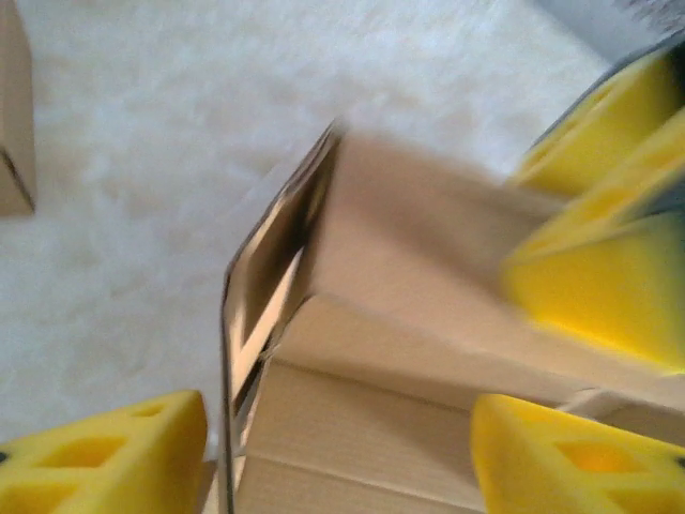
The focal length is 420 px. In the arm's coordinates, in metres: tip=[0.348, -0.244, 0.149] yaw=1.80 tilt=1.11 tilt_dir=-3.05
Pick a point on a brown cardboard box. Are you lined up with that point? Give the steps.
Brown cardboard box: at (17, 166)
Spot straight below the gripper: (263, 492)
Error right in the image ≈ -0.148 m
Error up in the image ≈ 0.137 m
Image right, in the arm's axes = (cos(yaw), sin(yaw)) = (cos(1.80), sin(1.80)) = (-0.227, 0.974)
Image up, in the arm's axes = (-sin(yaw), cos(yaw)) = (-0.974, -0.227)
Move = error right * image right + error up * image up = -0.148 * (-0.227, 0.974) + 0.137 * (-0.974, -0.227) = (-0.100, -0.175) m
Goal = tip + move = (0.348, -0.244) + (-0.100, -0.175) = (0.248, -0.419) m
Length of the move = sqrt((-0.100)^2 + (-0.175)^2) = 0.202 m
Lined up (within 0.02 m)? 0.202 >= 0.02, so no
